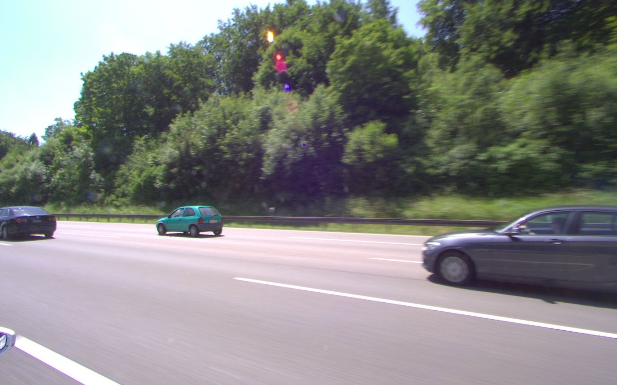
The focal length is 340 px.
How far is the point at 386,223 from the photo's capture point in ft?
58.9

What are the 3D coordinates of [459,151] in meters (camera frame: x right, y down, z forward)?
(9.86, -2.56, 22.03)

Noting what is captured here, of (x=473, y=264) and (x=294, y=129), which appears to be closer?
(x=473, y=264)

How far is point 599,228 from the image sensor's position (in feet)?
17.2

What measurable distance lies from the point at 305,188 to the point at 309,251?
1825 centimetres

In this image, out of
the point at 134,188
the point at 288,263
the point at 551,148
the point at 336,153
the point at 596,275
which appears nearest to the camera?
the point at 596,275

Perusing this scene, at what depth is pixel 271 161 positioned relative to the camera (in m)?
25.9

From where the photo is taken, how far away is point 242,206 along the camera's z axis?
29266 mm

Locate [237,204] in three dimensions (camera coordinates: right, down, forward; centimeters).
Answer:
(-610, 99, 2963)

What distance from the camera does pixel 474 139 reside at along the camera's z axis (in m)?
21.0

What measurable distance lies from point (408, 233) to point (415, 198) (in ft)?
16.6

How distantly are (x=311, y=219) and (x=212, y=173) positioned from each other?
620 inches

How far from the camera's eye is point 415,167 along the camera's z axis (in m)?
23.2

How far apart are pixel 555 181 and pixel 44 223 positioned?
985 inches

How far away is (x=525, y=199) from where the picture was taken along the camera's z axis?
1866cm

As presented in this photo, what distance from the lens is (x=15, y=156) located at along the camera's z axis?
73.1 metres

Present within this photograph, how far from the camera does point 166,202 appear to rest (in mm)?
36149

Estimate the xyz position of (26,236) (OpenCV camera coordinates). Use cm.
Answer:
(-1205, 180, 1481)

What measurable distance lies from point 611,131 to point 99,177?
4990 centimetres

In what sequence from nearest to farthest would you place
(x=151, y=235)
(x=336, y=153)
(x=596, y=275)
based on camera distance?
(x=596, y=275) → (x=151, y=235) → (x=336, y=153)

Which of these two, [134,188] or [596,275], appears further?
[134,188]

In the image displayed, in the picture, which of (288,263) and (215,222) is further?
(215,222)

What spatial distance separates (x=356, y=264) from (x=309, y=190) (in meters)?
18.1
